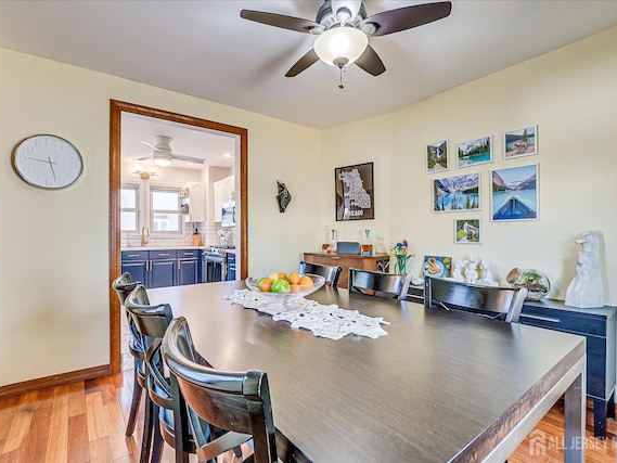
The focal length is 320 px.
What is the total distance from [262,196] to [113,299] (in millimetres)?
1740

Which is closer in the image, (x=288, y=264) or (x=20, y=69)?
(x=20, y=69)

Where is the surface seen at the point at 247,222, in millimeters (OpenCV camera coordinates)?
(-654, -94, 3429)

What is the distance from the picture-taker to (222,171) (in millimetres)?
6134

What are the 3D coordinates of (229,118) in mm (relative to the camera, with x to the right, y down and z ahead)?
(-810, -1147, 3255)

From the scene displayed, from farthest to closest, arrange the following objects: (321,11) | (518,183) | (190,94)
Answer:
(190,94), (518,183), (321,11)

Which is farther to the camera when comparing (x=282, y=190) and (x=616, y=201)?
(x=282, y=190)

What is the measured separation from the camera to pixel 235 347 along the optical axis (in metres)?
1.00

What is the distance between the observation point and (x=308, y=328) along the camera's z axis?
119 centimetres

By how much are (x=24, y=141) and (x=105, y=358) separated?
1.73m

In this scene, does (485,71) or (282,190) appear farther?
(282,190)

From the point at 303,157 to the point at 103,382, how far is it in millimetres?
2945

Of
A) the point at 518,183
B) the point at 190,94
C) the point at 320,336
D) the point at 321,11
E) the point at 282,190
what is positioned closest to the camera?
the point at 320,336

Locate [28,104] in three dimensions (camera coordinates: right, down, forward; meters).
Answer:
(-2.03, -0.92, 2.26)

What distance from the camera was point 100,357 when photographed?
2.50 m

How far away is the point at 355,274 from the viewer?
1976 mm

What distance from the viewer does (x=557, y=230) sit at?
7.57 ft

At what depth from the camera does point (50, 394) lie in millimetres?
2193

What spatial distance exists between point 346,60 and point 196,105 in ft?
6.12

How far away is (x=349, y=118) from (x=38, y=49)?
2.74 m

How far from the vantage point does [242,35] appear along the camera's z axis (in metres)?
2.06

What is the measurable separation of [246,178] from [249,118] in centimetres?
64

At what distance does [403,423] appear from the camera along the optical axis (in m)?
0.60
